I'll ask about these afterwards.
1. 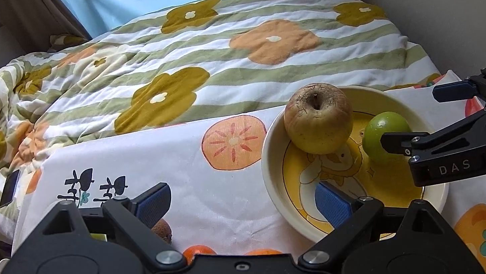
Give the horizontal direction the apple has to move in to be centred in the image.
Left.
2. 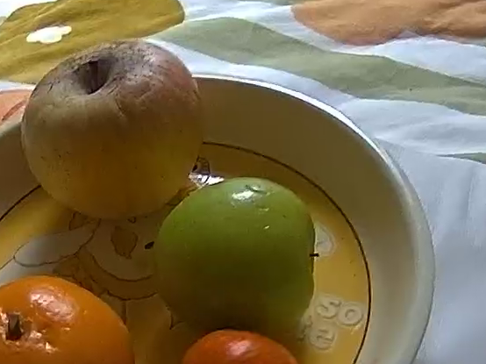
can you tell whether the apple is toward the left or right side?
Left.
